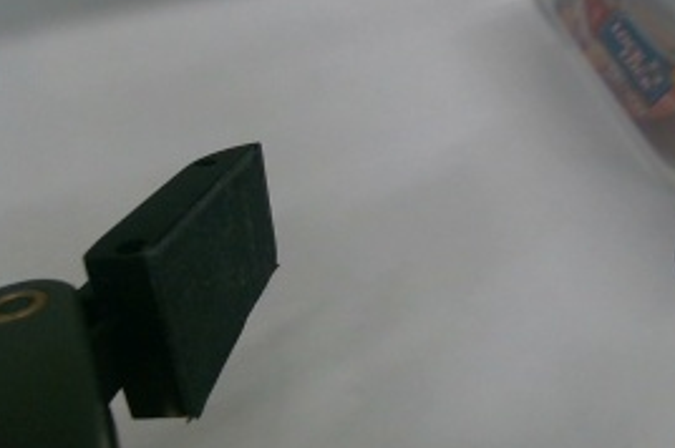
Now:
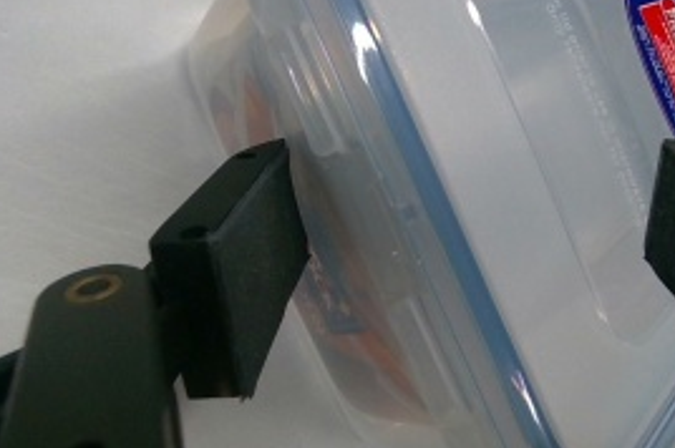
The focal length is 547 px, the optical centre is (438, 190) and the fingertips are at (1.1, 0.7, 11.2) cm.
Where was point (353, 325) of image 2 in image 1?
[666, 86]
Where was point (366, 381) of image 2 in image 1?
out of view
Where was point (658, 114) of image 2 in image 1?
out of view
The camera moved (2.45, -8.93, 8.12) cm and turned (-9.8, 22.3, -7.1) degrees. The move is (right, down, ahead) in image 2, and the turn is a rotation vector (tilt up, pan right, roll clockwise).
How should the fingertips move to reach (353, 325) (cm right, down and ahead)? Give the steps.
In image 1: (666, 86)
Lens distortion: small
Without the rotation = (666, 86) rotated by (9.8, -22.3, 7.1) degrees = (462, 13)
Disparity in y = 13 - 325 = -312 px
Pixels from centre = 13 - 190 = -177 px
Depth = (focal length · move down - pixels from centre · move ahead) / disparity = (547 · (-8.93) - (-177) · 8.12) / (-312) = (-4884.71 - (-1437.24)) / (-312) = -3447.47 / (-312) = 11.0 cm
Right of the camera = (x - centre x) · depth / focal length = (353 - 438) · 11.0 / 547 = -1.7 cm
Down from the camera = (y - centre y) · depth / focal length = (325 - 190) · 11.0 / 547 = 2.7 cm
Offset = (right, down, depth) - fingertips = (-1.7, 2.7, 11.0) - (1.1, 0.7, 11.2) = (-2.8, 2.0, -0.2) cm
Between the fingers? no
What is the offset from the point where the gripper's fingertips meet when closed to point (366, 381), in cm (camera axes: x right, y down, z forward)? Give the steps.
In image 1: out of view, so can't triangulate
Depth ≈ 12.4 cm
Right of the camera = (x - centre x) · depth / focal length = (366 - 438) · 12.4 / 547 = -1.6 cm
Down from the camera = (y - centre y) · depth / focal length = (381 - 190) · 12.4 / 547 = 4.3 cm
Offset = (right, down, depth) - fingertips = (-1.6, 4.3, 12.4) - (1.1, 0.7, 11.2) = (-2.7, 3.6, 1.2) cm
Between the fingers? no
